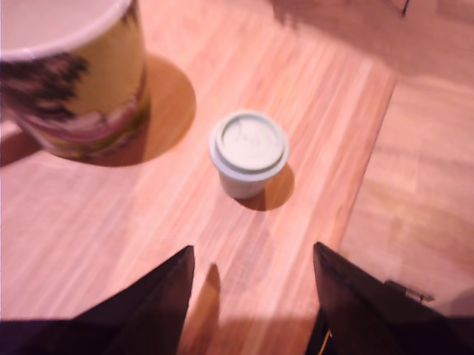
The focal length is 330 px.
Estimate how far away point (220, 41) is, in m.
0.229
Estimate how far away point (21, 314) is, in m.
0.146
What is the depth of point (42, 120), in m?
0.144
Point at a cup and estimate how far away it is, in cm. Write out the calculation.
Pixel: (249, 147)
Opposite edges: (217, 124), (271, 178)
Size in pixels = √((271 - 217)² + (178 - 124)²) = 76 px
Real size ≈ 3.4 cm
Distance = focal length · real size / size in pixels = 330 · 3.4 / 76 = 14.8 cm
